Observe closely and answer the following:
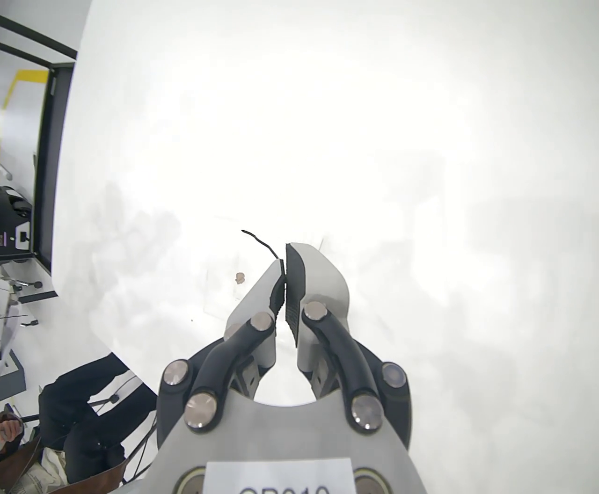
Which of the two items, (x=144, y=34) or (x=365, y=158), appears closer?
(x=365, y=158)

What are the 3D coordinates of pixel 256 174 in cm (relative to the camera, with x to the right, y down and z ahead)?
(-3.9, -7.2, 23.2)

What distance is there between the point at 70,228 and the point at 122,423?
0.83 meters

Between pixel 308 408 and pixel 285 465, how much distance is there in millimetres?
14

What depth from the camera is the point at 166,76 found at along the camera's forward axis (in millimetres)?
268

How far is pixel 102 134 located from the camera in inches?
12.44

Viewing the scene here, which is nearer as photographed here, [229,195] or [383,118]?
[383,118]

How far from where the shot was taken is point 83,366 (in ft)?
2.80

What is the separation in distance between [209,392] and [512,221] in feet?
0.70

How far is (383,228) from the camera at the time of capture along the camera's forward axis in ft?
0.62

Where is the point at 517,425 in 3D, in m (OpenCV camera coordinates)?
(0.178, 0.142, 0.160)

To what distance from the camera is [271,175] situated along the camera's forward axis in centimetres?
22.5

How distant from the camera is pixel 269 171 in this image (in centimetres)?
22.6

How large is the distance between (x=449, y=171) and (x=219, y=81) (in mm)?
248

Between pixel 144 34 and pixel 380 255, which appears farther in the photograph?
pixel 144 34

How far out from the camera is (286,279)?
10.8 centimetres

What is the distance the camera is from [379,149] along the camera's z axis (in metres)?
0.19
